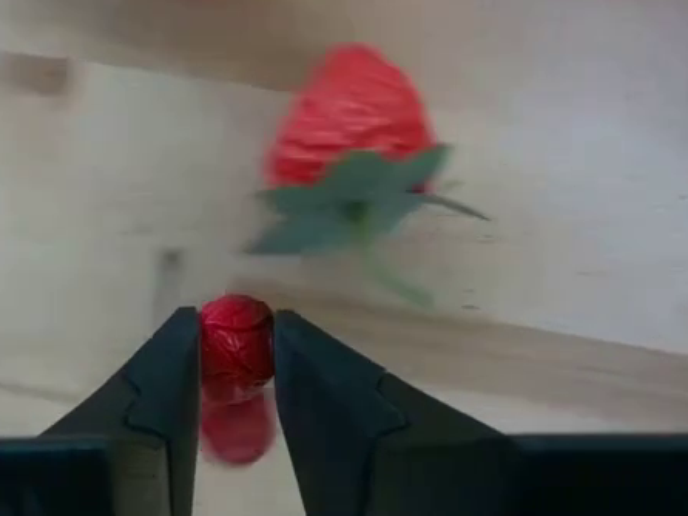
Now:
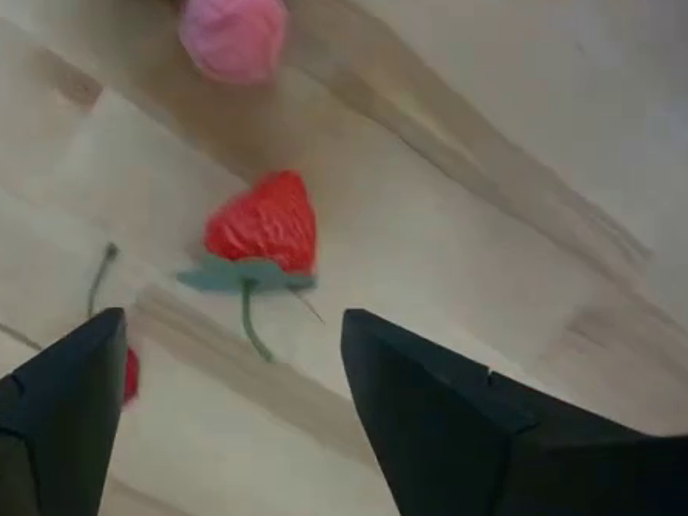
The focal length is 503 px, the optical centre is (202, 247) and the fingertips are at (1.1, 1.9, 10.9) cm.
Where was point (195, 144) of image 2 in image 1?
[211, 76]
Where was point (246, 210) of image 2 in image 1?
[302, 110]
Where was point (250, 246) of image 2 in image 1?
[326, 149]
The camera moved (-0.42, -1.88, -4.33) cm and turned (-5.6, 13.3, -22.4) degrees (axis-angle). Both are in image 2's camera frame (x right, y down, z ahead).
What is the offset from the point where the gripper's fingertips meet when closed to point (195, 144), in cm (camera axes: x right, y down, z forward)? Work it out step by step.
Match in image 1: (211, 76)
Lens distortion: small
Corrected for the turn = (211, 76) rotated by (5.6, -13.3, 22.4) degrees = (172, 13)
Parallax in y = 13 − 144 = -131 px
Pixels from centre = 13 − 247 = -234 px
Depth = (focal length × move down − pixels from centre × move ahead) ÷ parallax = (503 × (-1.88) − (-234) × (-4.33)) ÷ (-131) = (-945.64 − 1013.22) ÷ (-131) = -1958.86 ÷ (-131) = 15.0 cm
Right of the camera = (x − centre x) × depth ÷ focal length = (195 − 202) × 15.0 ÷ 503 = -0.2 cm
Down from the camera = (y − centre y) × depth ÷ focal length = (144 − 247) × 15.0 ÷ 503 = -3.1 cm
Offset = (right, down, depth) − fingertips = (-0.2, -3.1, 15.0) − (1.1, 1.9, 10.9) = (-1.3, -5.0, 4.1) cm
Would the fingertips close on that exact spot? no
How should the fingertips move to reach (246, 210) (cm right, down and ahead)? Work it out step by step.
Match in image 1: (302, 110)
Lens distortion: small
Corrected for the turn = (302, 110) rotated by (5.6, -13.3, 22.4) degrees = (242, 88)
Parallax in y = 88 − 210 = -122 px
Pixels from centre = 88 − 247 = -159 px
Depth = (focal length × move down − pixels from centre × move ahead) ÷ parallax = (503 × (-1.88) − (-159) × (-4.33)) ÷ (-122) = (-945.64 − 688.47) ÷ (-122) = -1634.11 ÷ (-122) = 13.4 cm
Right of the camera = (x − centre x) × depth ÷ focal length = (246 − 202) × 13.4 ÷ 503 = 1.2 cm
Down from the camera = (y − centre y) × depth ÷ focal length = (210 − 247) × 13.4 ÷ 503 = -1.0 cm
Offset = (right, down, depth) − fingertips = (1.2, -1.0, 13.4) − (1.1, 1.9, 10.9) = (0.1, -2.9, 2.5) cm
Would the fingertips close on that exact spot? no
